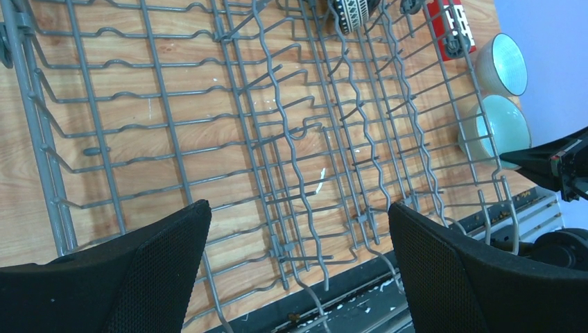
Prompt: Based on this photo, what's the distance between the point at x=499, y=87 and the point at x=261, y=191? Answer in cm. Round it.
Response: About 45 cm

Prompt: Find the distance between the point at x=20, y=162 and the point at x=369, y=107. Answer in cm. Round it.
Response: About 37 cm

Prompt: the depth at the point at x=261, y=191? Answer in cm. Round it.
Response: About 31 cm

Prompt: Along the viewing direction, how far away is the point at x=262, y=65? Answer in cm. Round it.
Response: About 34 cm

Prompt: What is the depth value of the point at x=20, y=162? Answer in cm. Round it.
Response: About 22 cm

